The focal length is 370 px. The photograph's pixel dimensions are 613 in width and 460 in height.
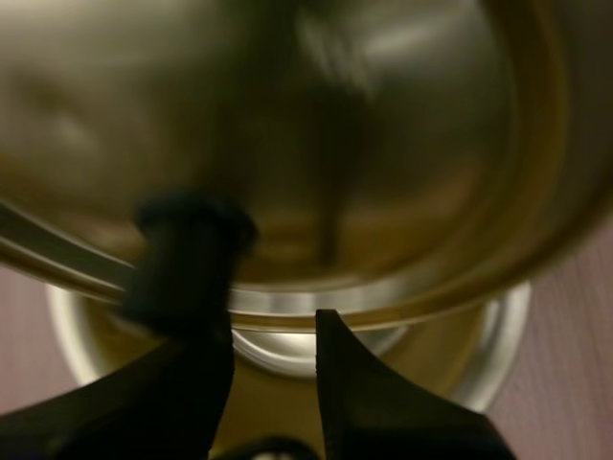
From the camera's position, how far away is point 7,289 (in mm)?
214
